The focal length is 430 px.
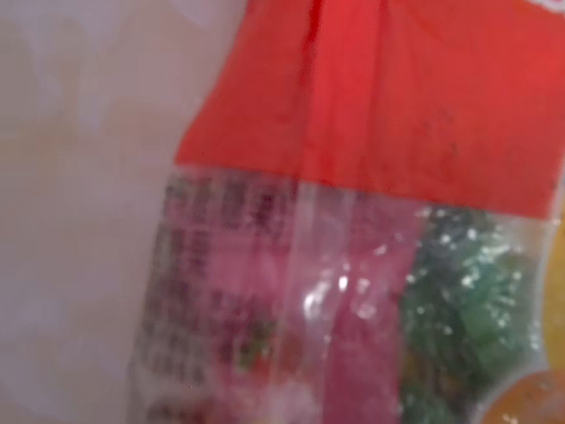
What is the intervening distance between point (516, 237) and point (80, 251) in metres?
0.082

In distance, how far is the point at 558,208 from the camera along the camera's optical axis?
0.065 metres

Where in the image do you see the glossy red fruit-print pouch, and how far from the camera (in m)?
(391, 81), 0.059 m

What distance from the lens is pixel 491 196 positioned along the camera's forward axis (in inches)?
2.41

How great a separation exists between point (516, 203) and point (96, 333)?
85 mm

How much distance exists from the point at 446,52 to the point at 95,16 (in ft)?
0.219

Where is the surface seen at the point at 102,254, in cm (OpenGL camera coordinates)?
(-3.4, -0.8, -9.7)

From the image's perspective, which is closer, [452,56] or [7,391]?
[452,56]

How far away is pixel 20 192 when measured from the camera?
0.306 feet

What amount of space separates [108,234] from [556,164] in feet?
0.283

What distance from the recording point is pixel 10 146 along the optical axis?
0.303 ft

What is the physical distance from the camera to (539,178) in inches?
2.50

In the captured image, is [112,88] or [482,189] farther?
[112,88]

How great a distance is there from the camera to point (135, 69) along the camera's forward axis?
0.095 metres

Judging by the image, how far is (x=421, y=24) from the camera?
60 mm

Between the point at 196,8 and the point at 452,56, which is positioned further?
the point at 196,8

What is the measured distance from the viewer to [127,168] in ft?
0.317

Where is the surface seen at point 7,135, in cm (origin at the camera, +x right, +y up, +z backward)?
(-4.7, 1.2, -9.2)
